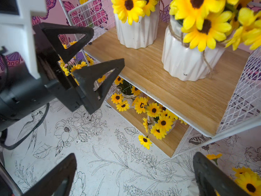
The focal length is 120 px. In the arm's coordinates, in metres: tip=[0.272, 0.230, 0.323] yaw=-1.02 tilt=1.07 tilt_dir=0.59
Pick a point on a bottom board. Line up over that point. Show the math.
Bottom board: pixel (167, 143)
Where the gripper would land: (142, 174)
Error right in the picture ≈ 0.083 m
Error up in the picture ≈ 0.077 m
Picture right, in the arm's axes = (cos(yaw), sin(yaw)) = (cos(-1.02), sin(-1.02)) = (0.523, -0.852)
Picture up, in the arm's axes = (-sin(yaw), cos(yaw)) = (0.852, 0.523)
Move = error right * picture right + error up * picture up = 0.083 * (0.523, -0.852) + 0.077 * (0.852, 0.523) = (0.109, -0.030) m
Goal = tip + move = (0.272, 0.230) + (0.109, -0.030) = (0.381, 0.200) m
Length of the move = sqrt(0.109^2 + (-0.030)^2) = 0.113 m
Lined up before moving (within 0.02 m)? 0.113 >= 0.02, so no
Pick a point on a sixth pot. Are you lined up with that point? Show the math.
Sixth pot: pixel (248, 180)
Where the gripper would land: (142, 174)
Error right in the picture ≈ 0.188 m
Error up in the picture ≈ -0.012 m
Picture right, in the arm's axes = (cos(yaw), sin(yaw)) = (cos(-1.02), sin(-1.02)) = (0.523, -0.852)
Picture up, in the arm's axes = (-sin(yaw), cos(yaw)) = (0.852, 0.523)
Move = error right * picture right + error up * picture up = 0.188 * (0.523, -0.852) + (-0.012) * (0.852, 0.523) = (0.088, -0.166) m
Goal = tip + move = (0.272, 0.230) + (0.088, -0.166) = (0.360, 0.064) m
Length of the move = sqrt(0.088^2 + (-0.166)^2) = 0.188 m
Lined up (within 0.02 m)? 0.188 >= 0.02, so no
